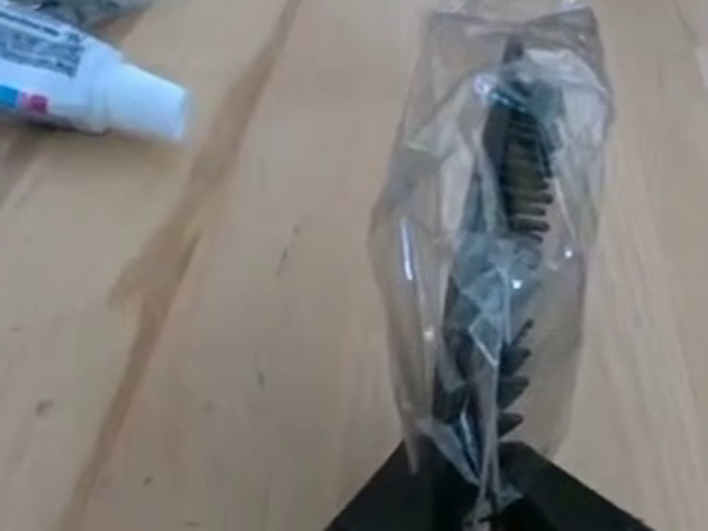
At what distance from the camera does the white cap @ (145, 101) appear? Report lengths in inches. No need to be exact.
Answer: 7
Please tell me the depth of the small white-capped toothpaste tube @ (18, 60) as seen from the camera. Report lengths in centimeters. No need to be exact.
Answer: 18
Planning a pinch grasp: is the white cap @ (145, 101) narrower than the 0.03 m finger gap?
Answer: Yes.
